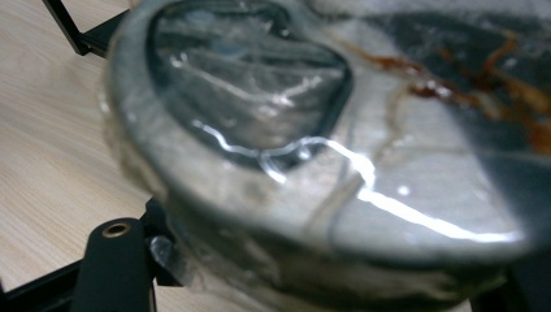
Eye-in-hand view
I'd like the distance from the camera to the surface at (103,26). 281 mm.
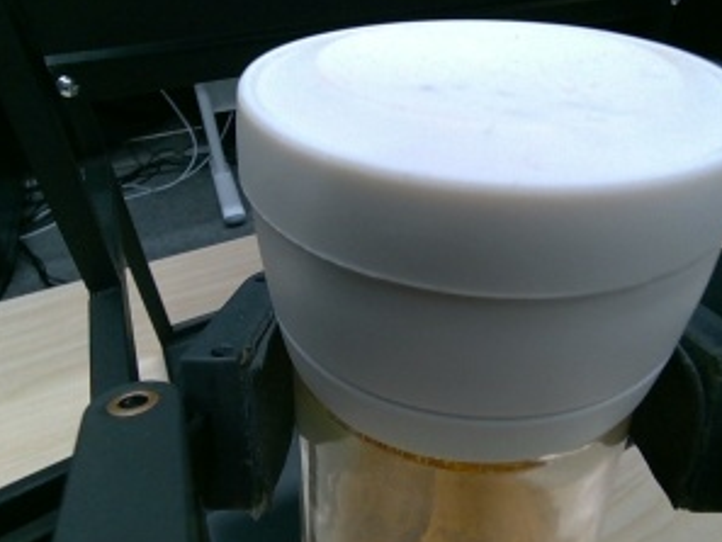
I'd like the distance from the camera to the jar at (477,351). 55 mm.
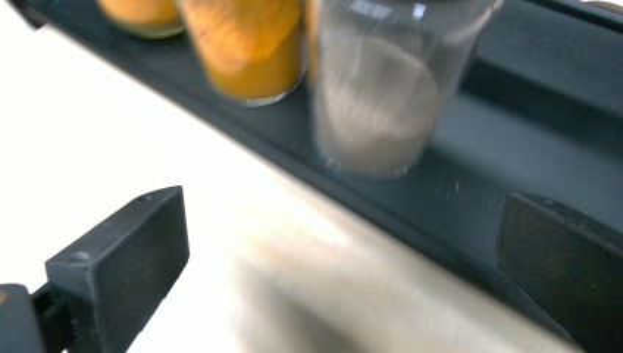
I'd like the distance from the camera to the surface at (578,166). 175 mm.
